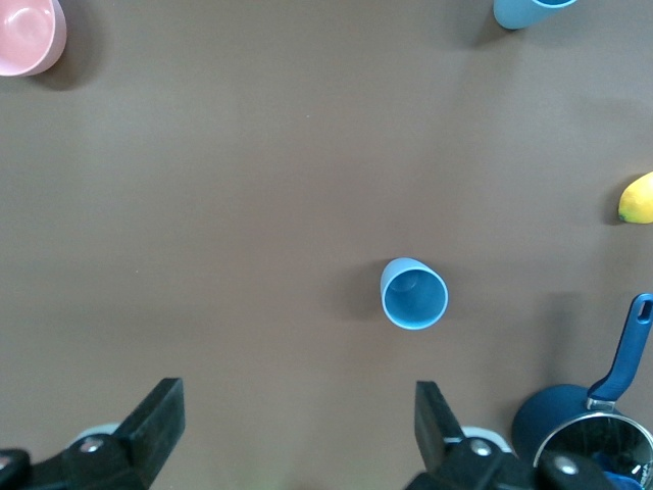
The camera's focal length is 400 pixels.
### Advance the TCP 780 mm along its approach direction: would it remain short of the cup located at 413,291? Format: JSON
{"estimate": false}

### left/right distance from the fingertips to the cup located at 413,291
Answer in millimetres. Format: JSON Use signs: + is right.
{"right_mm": 135}

